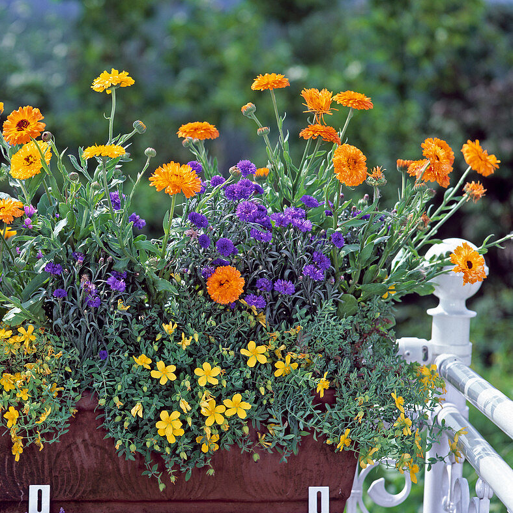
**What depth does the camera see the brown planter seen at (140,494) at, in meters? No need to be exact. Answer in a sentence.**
The brown planter seen at (140,494) has a depth from the camera of 1.29 m.

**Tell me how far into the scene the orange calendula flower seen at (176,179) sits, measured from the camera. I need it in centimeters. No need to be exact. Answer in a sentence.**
The orange calendula flower seen at (176,179) sits 117 cm from the camera.

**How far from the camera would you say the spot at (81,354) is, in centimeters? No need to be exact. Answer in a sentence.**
From the viewpoint of this photo, the spot at (81,354) is 126 cm away.

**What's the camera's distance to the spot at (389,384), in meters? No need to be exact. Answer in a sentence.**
In this image, the depth of the spot at (389,384) is roughly 1.27 m.

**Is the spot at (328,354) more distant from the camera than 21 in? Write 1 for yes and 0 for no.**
1

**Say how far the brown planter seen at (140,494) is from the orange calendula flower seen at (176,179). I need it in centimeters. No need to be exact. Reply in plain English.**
Straight-line distance, the brown planter seen at (140,494) to the orange calendula flower seen at (176,179): 42 cm.

